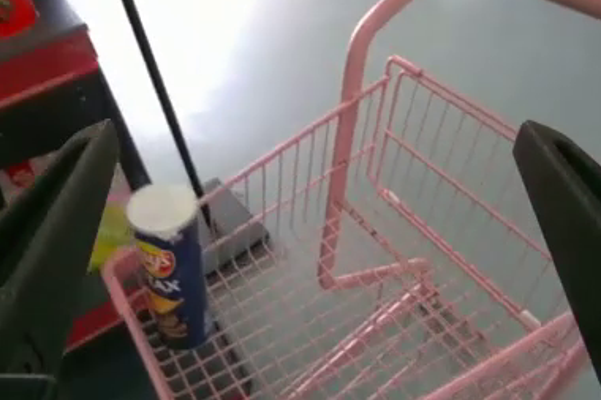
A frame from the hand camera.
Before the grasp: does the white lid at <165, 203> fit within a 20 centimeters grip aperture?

Yep

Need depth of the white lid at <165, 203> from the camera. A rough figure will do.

About 20 inches

